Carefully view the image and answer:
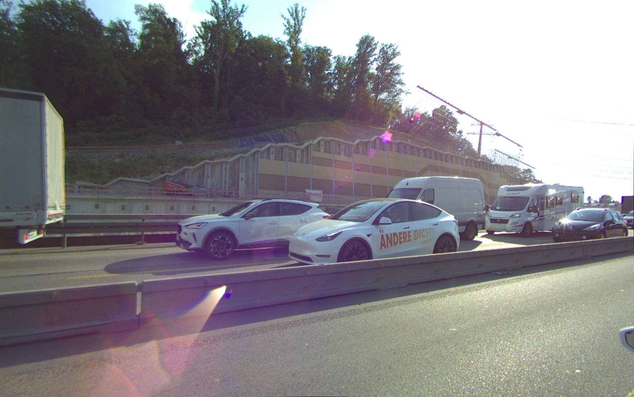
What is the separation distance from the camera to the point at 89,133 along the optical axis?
58386mm

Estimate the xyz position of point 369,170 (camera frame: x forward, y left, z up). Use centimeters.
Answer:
(6601, -1029, 596)

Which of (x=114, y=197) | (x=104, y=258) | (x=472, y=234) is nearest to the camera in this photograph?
(x=104, y=258)

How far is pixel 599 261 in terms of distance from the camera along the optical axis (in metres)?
9.03

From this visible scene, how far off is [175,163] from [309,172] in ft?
69.5

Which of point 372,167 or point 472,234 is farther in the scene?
point 372,167

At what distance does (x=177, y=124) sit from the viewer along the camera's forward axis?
2693 inches

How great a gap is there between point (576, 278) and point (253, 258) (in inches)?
287

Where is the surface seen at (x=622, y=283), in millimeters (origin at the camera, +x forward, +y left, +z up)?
(6506, -6074, -1579)

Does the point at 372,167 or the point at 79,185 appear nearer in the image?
the point at 79,185

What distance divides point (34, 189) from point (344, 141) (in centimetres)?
5818

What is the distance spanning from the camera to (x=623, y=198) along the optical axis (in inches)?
1508

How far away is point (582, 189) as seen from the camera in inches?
774

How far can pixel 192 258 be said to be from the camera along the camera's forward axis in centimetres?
815

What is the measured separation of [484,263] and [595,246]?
6.35 meters

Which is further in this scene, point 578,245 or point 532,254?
point 578,245

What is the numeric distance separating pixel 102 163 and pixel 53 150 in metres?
45.5

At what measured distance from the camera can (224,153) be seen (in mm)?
50172

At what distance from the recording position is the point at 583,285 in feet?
21.1

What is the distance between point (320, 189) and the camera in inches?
2050

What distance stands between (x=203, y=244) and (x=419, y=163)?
242ft

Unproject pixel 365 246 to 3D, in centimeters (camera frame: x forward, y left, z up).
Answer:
(701, -99, -94)

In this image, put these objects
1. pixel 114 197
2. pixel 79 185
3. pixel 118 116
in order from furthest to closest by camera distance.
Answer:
pixel 118 116 > pixel 114 197 > pixel 79 185
